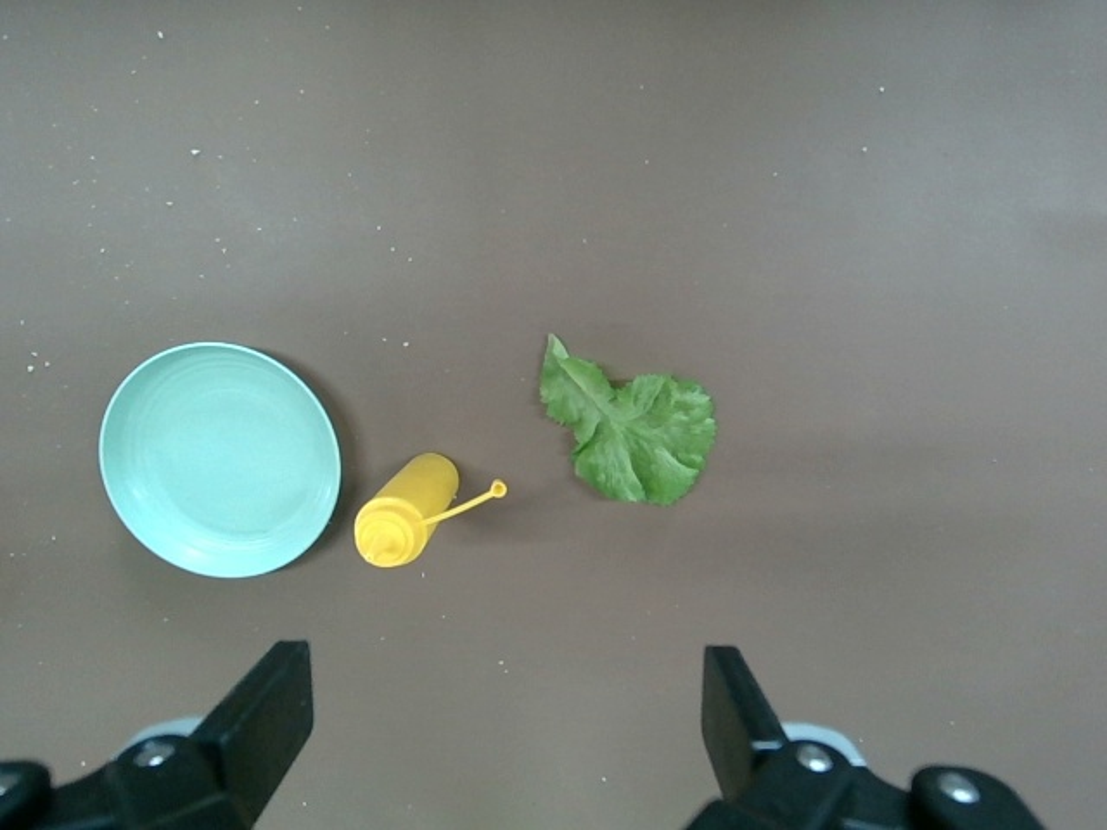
If I exchange the positions of the yellow squeeze bottle at (x=398, y=519) and the green lettuce leaf, which way does the yellow squeeze bottle at (x=398, y=519) travel in this photo, left or right? -> right
Which arrow key, left or right, moves a cursor on this image from the yellow squeeze bottle at (x=398, y=519) toward the green lettuce leaf? -> right
Would the blue plate at (x=220, y=466) get closer to the centre if the camera's view shifted right? -> no
If this photo were cropped to just its right half, would most of the blue plate at (x=220, y=466) survive the crop? -> no
